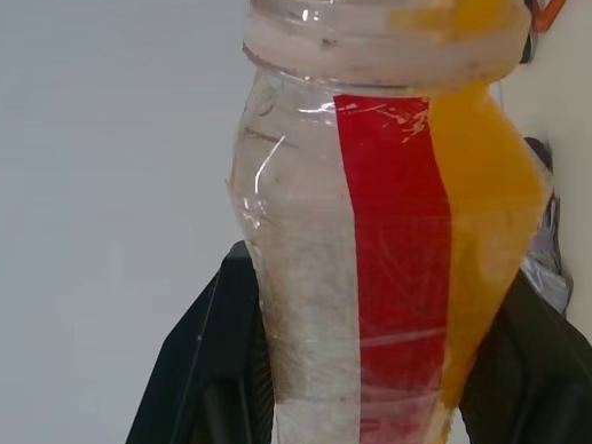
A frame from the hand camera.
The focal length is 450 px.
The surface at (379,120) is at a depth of 2 inches.
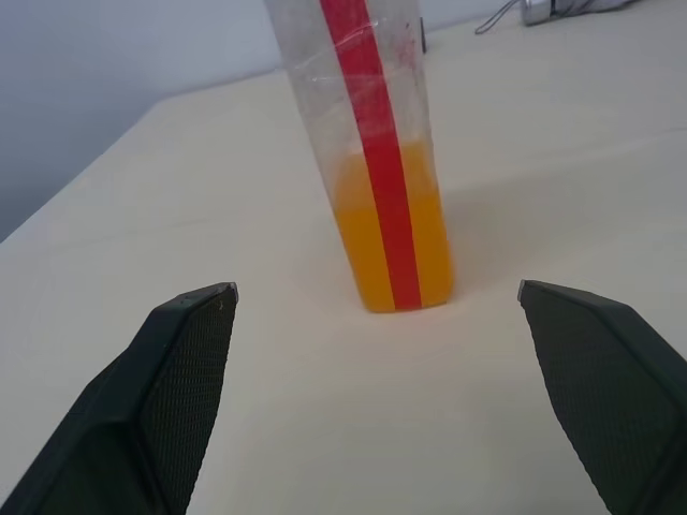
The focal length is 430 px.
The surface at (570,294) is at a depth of 3 inches.
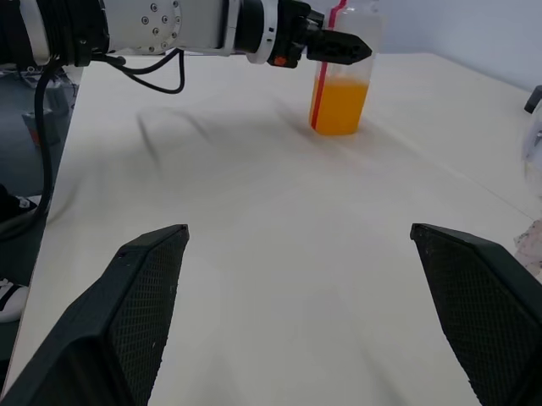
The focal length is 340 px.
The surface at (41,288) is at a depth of 8 inches.
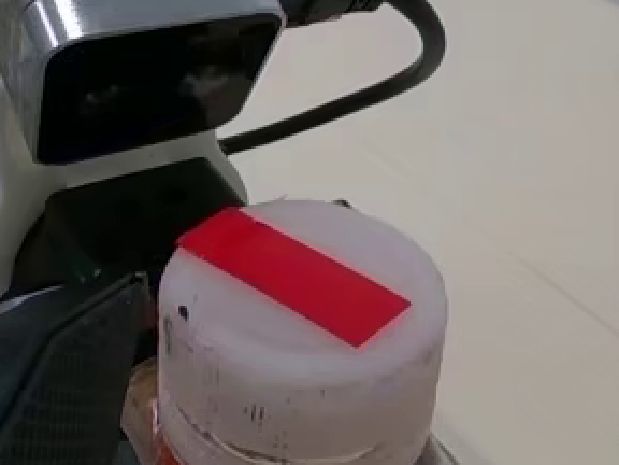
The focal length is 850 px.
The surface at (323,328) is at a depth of 4 inches.
